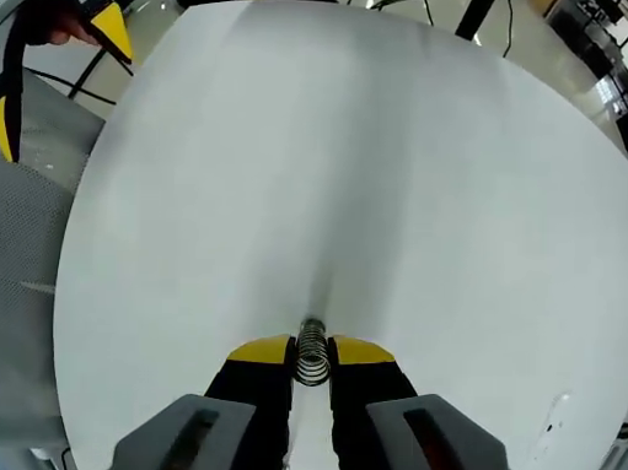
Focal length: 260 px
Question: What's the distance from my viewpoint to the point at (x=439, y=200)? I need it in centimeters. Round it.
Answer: 19

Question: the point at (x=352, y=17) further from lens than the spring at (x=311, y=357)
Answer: yes

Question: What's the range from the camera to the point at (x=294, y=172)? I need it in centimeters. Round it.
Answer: 19

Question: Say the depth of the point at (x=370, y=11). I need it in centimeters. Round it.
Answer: 24

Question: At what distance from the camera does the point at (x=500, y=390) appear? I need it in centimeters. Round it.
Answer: 16

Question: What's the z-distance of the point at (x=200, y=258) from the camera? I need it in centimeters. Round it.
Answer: 18

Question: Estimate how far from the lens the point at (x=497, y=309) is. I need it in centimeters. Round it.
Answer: 17

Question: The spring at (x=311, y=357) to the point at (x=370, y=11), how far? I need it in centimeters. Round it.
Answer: 37

